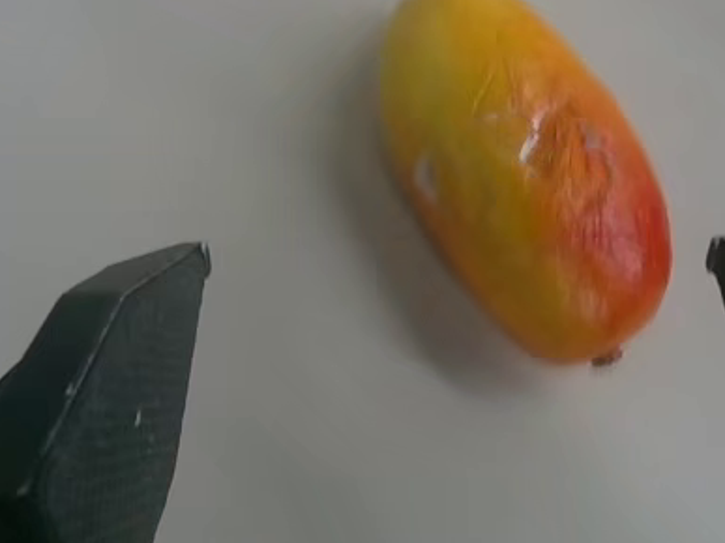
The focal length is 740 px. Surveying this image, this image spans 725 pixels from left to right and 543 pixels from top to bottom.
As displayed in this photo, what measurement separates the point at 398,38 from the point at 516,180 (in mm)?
51

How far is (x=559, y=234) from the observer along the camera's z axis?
15.9 centimetres

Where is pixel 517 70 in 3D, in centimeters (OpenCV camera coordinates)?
(3.6, -4.7, 16.9)

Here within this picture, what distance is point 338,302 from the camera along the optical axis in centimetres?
18.7

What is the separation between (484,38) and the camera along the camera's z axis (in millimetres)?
173

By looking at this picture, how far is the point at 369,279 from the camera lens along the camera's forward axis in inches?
7.53

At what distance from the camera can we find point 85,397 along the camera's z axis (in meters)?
0.064

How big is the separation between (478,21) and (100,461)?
0.470 feet

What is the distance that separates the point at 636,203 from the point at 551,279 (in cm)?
2.6

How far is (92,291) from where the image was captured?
7.6cm

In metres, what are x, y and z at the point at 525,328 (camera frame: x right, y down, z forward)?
(0.036, 0.013, 0.166)

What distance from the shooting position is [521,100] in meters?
0.166

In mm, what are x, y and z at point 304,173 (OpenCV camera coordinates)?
(-16, -27, 199)

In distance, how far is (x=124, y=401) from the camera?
0.072 meters

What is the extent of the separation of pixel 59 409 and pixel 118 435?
0.033 ft

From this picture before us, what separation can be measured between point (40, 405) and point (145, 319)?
1.8cm

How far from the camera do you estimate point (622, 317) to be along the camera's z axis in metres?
0.159
